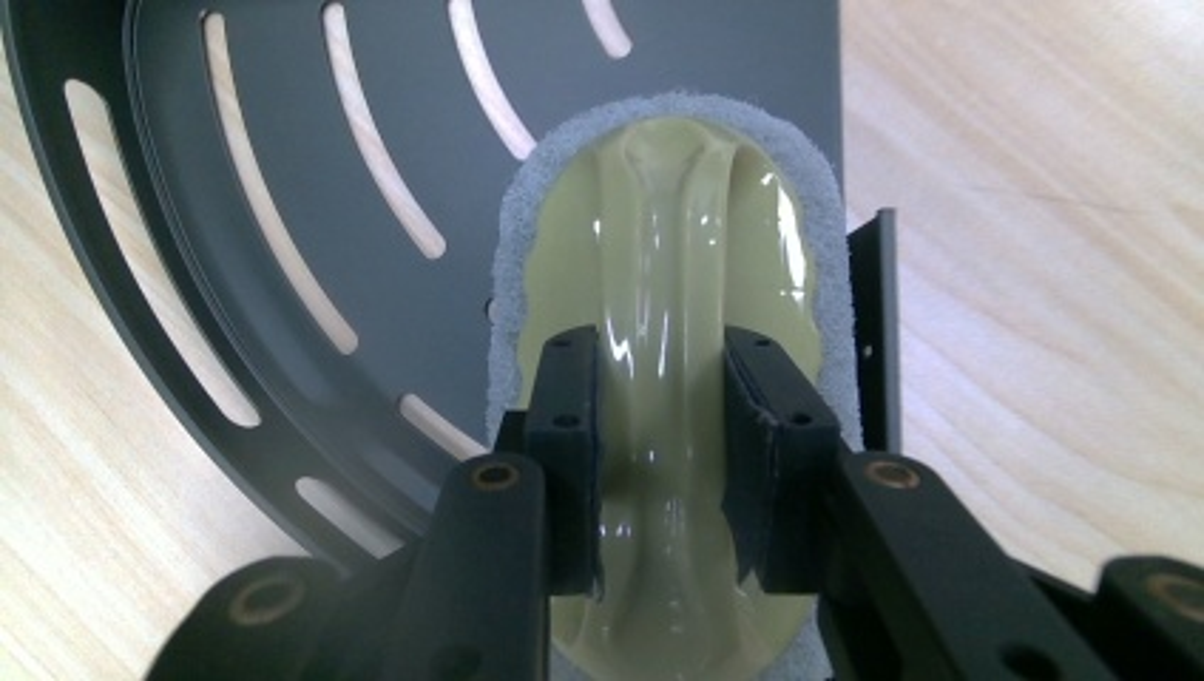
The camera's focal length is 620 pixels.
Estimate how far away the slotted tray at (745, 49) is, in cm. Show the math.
Real size: about 11.3 cm
Edge pixels: (112, 314), (499, 135)
Size in pixels = sqrt((499 - 112)^2 + (314 - 135)^2) = 426 px
Distance from the camera = focal length * real size / size in pixels = 620 * 11.3 / 426 = 16.4 cm
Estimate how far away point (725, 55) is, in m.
0.177
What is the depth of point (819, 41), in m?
0.173
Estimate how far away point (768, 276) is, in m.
0.121
